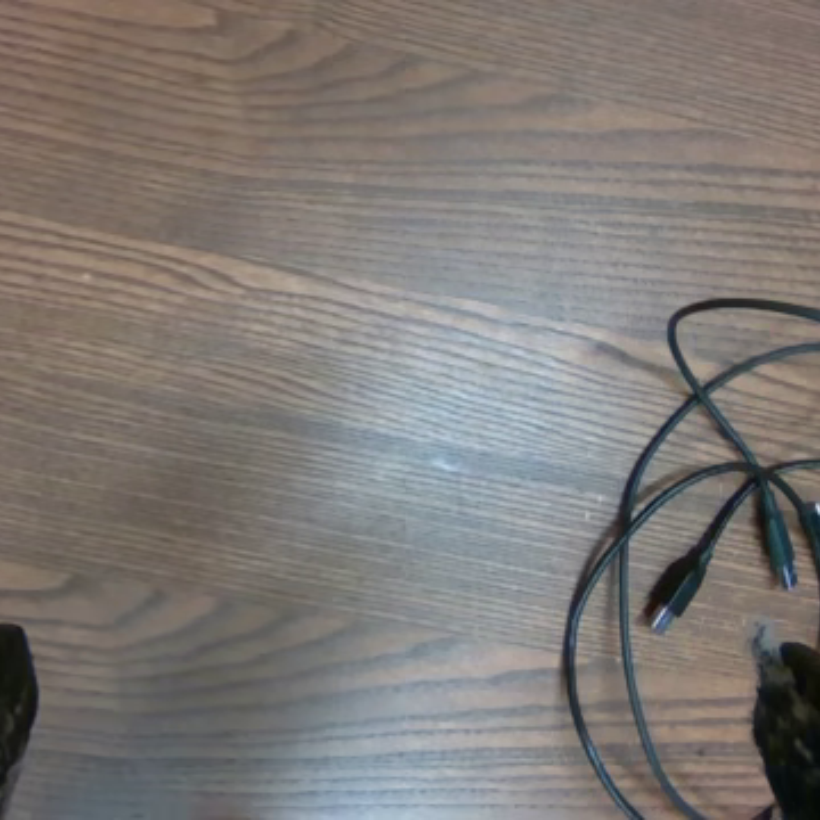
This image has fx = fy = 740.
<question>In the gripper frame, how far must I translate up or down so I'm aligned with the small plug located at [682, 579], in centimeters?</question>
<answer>16.5 cm down.</answer>
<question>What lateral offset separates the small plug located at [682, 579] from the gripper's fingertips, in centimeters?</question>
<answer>13.7 cm to the right.</answer>
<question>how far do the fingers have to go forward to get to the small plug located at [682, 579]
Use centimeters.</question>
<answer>22.3 cm.</answer>
